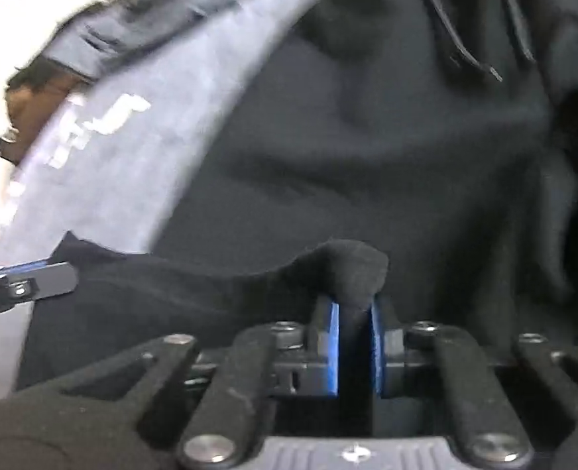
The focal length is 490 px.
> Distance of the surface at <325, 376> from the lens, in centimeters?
Maybe 9.6 cm.
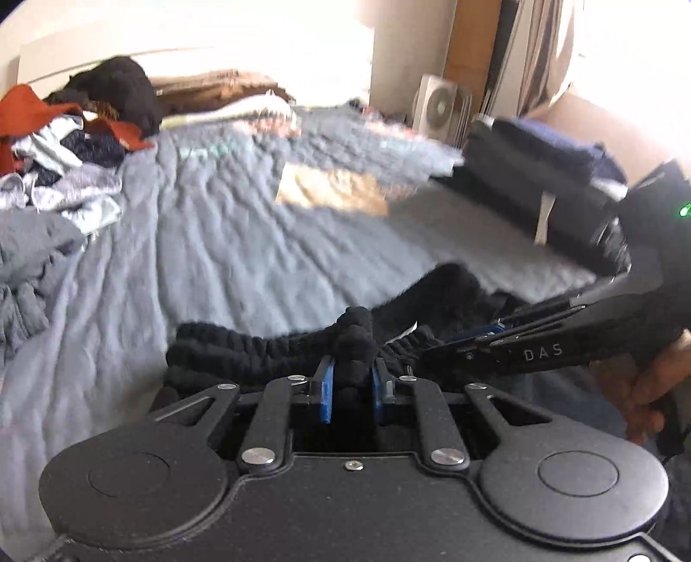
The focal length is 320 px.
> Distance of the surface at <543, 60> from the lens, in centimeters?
Maybe 106.3 cm.
